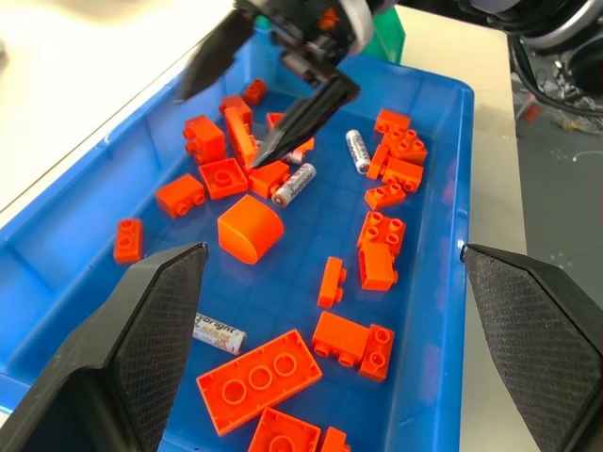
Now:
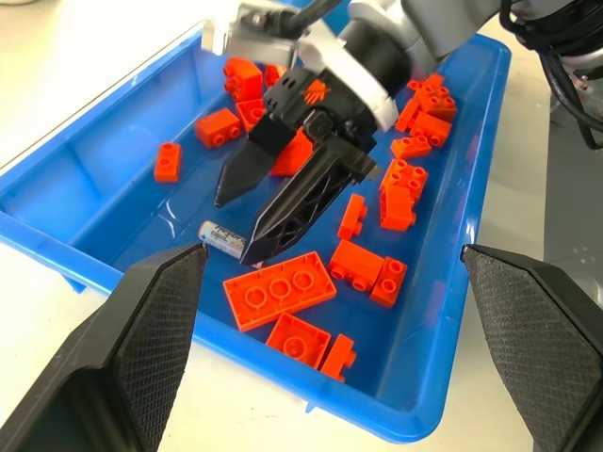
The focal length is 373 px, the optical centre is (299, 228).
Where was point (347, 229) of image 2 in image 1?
[326, 298]
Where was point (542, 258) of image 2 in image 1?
hidden
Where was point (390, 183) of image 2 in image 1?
[367, 239]
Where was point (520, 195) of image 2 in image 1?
[500, 234]
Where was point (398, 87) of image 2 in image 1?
moved
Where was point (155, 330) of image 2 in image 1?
on the gripper
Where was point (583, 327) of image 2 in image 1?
on the gripper
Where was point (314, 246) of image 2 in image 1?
[294, 323]
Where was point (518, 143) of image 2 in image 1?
[491, 179]
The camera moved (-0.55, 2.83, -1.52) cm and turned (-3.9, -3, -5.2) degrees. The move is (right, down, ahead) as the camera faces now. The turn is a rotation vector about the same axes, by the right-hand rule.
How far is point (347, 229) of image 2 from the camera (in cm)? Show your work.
Same point in image 1: (326, 298)
Lens distortion: small
Without the rotation = (326, 298) rotated by (3.9, 3, 5.2) degrees = (340, 275)
Shift in y = 275 - 229 = 46 px
Pixels from centre = 275 - 228 = 47 px
Depth = (focal length * move down - pixels from centre * move ahead) / shift = (373 * 2.83 - 47 * (-1.52)) / 46 = (1055.59 - (-71.44)) / 46 = 1127.03 / 46 = 24.5 cm
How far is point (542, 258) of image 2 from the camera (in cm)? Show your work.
Same point in image 1: hidden, so can't triangulate
Depth by eye: about 26.9 cm
